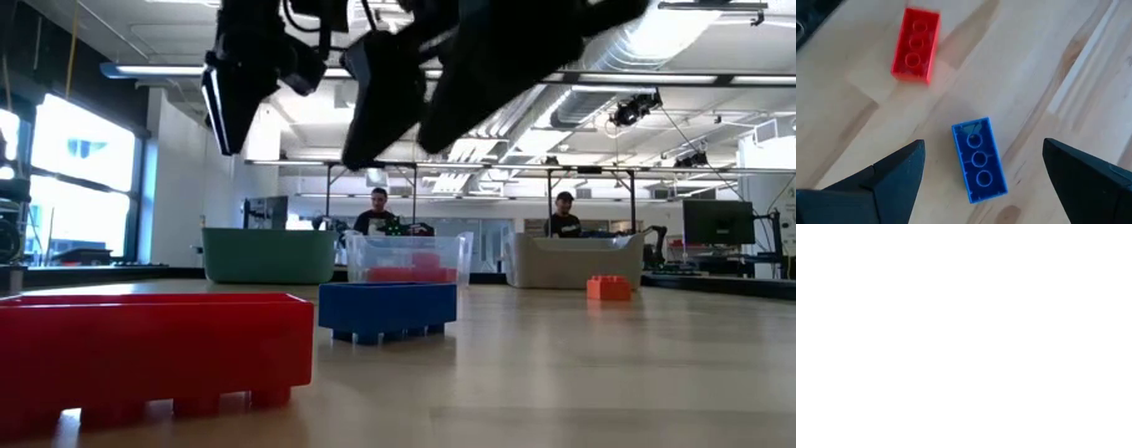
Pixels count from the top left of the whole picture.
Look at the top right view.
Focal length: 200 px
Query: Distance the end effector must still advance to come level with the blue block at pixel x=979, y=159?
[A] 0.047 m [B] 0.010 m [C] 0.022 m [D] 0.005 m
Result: [A] 0.047 m
